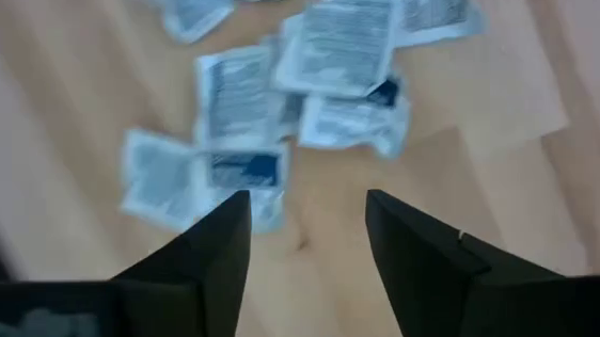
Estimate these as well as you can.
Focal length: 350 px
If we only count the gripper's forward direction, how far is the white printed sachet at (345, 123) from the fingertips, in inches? 2.7in.
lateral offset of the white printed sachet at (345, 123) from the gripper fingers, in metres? Just about 0.020m to the right.
